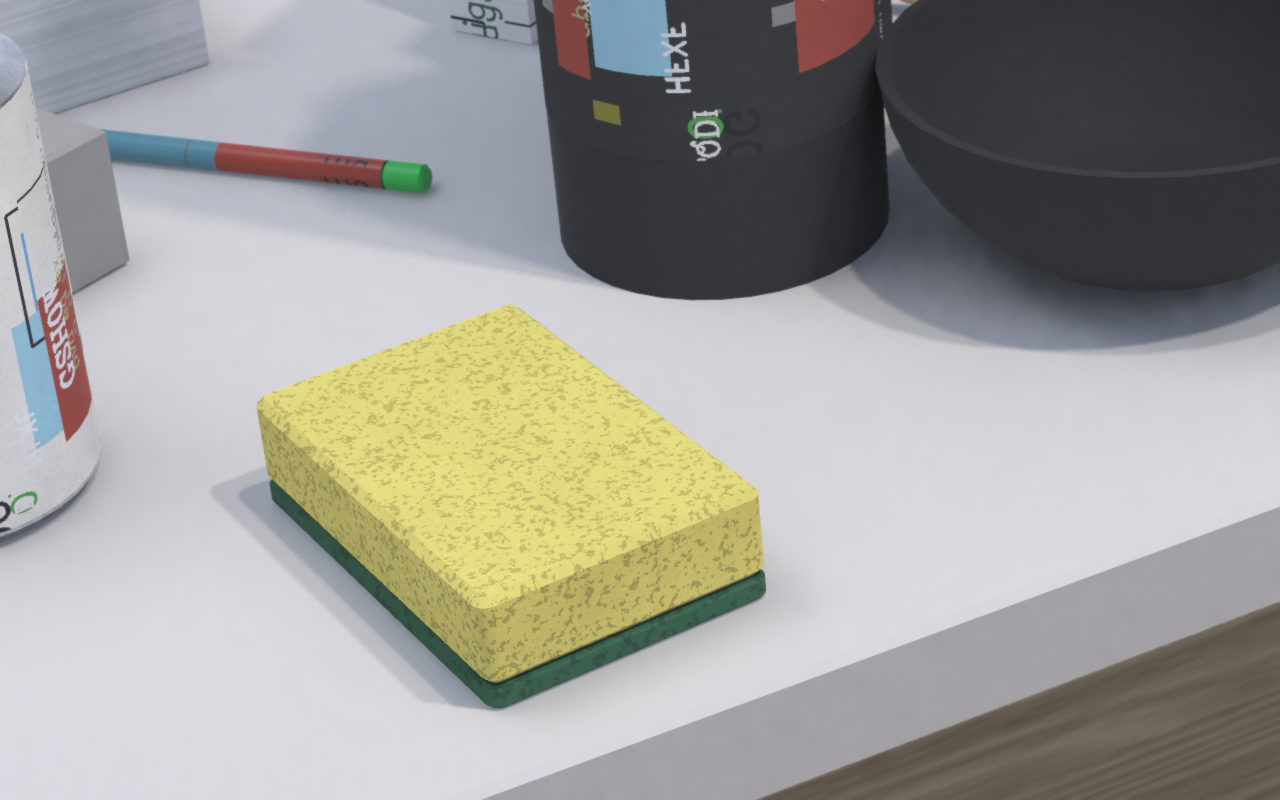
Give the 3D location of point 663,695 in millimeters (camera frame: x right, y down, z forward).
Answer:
(5, 63, 718)

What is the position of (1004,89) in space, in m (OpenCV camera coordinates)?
(0.097, -0.083, 0.901)

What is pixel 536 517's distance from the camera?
0.729 meters

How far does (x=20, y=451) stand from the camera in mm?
782

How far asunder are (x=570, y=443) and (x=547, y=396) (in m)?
0.022

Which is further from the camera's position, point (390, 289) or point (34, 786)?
point (390, 289)

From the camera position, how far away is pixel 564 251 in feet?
2.929

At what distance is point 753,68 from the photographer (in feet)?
2.726

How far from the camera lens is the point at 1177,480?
2.532 ft

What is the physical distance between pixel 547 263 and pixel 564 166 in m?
0.030

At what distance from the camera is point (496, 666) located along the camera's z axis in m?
0.712

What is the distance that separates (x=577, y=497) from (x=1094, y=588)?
4.60 inches

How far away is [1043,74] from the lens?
906 millimetres

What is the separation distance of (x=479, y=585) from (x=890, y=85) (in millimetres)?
202

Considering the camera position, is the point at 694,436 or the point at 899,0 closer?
the point at 694,436

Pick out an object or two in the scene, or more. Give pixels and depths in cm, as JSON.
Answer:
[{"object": "sponge", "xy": [511, 503], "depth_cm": 73.5}]

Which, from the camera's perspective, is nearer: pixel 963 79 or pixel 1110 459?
pixel 1110 459

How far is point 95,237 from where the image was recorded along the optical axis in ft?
2.936
